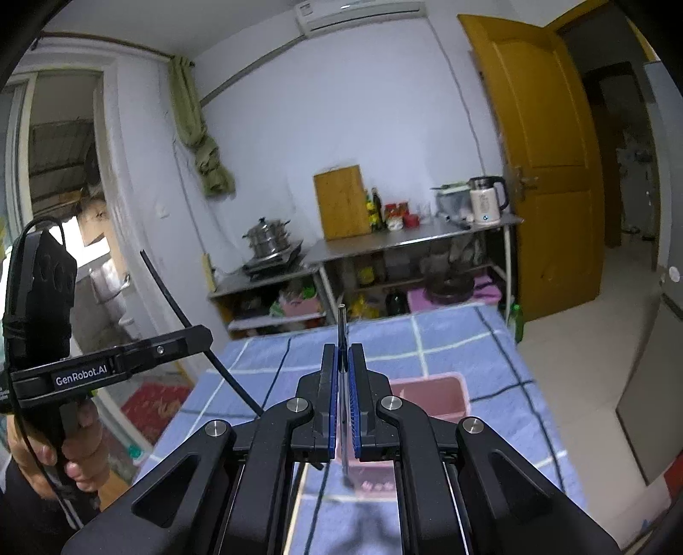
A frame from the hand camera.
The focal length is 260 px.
In this picture, how far from the camera is the point at (272,426)? I need it in m. -> About 0.07 m.
Less than 2.8 m from the camera: is that where the point at (385,197) is? (Y/N) -> Y.
Depth to the point at (224,306), please. I need it in m. -> About 1.56 m.
What's the camera's distance to the point at (437,298)? I need it in m. -> About 1.35 m.
How far away does the point at (335,322) sit from the point where this was shot? I need it in m. -> About 1.47 m.
